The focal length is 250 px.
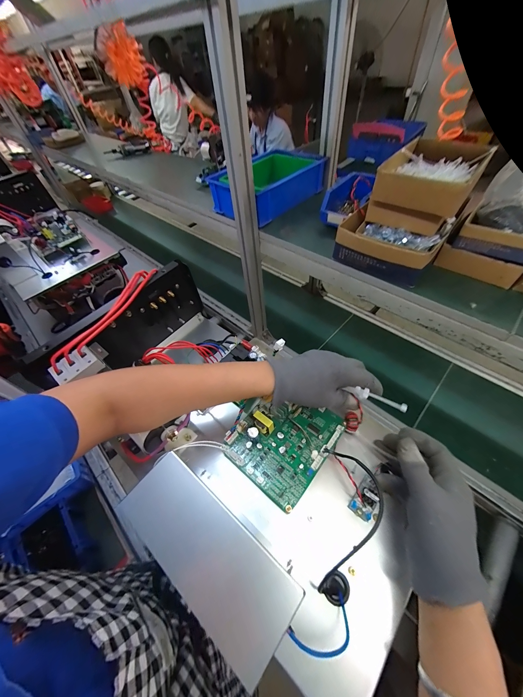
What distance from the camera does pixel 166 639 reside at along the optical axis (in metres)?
0.23

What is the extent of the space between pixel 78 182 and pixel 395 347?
98.99 inches

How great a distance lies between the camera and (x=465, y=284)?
1.627 ft

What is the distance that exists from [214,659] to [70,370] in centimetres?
42.7

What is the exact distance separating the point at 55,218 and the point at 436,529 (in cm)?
124.3

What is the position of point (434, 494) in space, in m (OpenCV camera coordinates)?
(0.176, 0.149, 0.253)

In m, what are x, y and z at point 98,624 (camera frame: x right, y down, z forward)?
(-0.114, 0.192, 0.173)

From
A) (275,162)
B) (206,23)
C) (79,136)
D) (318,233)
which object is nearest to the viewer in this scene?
(206,23)

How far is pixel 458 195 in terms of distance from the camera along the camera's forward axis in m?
0.38

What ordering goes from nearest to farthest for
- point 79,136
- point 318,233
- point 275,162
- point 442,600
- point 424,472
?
1. point 442,600
2. point 424,472
3. point 318,233
4. point 275,162
5. point 79,136

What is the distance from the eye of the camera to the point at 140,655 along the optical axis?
18.1 cm

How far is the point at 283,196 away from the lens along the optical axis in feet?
2.15

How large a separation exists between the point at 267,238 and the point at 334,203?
0.20 meters

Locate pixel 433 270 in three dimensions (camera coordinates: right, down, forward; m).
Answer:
(0.352, -0.159, 0.509)

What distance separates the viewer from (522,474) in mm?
604

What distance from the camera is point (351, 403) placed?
0.34 meters

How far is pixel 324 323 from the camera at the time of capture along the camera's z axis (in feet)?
3.14

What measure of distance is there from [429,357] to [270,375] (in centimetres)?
77.6

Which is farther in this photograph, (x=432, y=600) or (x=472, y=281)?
(x=472, y=281)

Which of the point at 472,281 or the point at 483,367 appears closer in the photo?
the point at 472,281

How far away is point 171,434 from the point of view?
357 mm

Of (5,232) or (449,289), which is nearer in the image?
(449,289)

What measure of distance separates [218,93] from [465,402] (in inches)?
37.68
